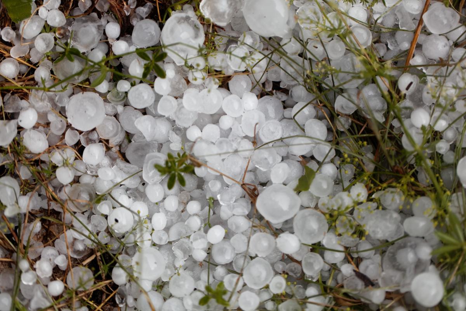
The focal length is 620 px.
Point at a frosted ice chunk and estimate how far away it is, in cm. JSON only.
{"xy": [182, 37], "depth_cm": 33.6}
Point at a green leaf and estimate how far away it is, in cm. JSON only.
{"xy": [445, 249], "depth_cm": 29.0}
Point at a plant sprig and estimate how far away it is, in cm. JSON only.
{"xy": [175, 168], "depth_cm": 30.6}
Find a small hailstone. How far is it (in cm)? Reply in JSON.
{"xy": [427, 289], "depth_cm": 29.9}
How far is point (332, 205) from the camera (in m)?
0.33
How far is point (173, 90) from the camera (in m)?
0.36
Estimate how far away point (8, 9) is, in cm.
36.2
